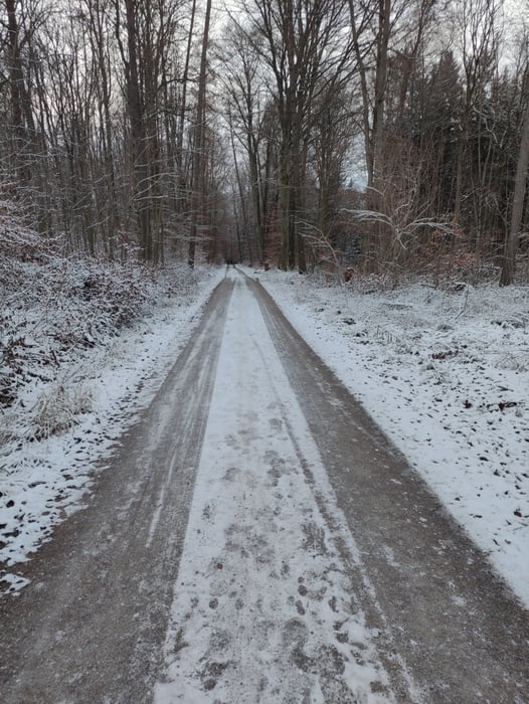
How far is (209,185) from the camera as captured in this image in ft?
104

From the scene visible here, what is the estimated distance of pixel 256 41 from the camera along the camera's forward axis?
19.1 m

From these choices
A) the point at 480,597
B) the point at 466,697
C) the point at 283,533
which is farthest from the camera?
the point at 283,533

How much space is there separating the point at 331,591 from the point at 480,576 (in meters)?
0.97

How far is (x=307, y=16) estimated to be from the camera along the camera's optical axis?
16.0 metres

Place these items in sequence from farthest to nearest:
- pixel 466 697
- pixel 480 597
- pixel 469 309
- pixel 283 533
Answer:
pixel 469 309 > pixel 283 533 > pixel 480 597 > pixel 466 697

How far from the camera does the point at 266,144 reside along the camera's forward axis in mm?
30719

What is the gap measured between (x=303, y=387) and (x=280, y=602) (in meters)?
3.50

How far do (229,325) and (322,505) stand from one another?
7022 millimetres

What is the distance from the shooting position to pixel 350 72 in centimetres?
1571

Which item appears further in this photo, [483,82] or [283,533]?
[483,82]

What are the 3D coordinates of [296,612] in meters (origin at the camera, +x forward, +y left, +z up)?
(2.05, -0.17, -1.42)

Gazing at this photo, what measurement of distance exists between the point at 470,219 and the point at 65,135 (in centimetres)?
1952

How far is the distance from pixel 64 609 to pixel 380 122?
50.5 feet

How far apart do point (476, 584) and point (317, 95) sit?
19.7 metres

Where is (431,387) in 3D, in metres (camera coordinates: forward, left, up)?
(5.42, -2.41, -0.51)

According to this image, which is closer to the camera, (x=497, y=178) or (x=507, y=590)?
(x=507, y=590)

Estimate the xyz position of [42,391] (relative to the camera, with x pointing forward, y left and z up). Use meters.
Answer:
(5.02, 2.95, -0.53)

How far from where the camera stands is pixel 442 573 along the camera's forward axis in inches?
92.7

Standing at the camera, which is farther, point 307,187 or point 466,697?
point 307,187

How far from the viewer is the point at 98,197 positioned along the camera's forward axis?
1395 cm

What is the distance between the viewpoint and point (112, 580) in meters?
2.29

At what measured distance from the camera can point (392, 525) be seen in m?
2.78
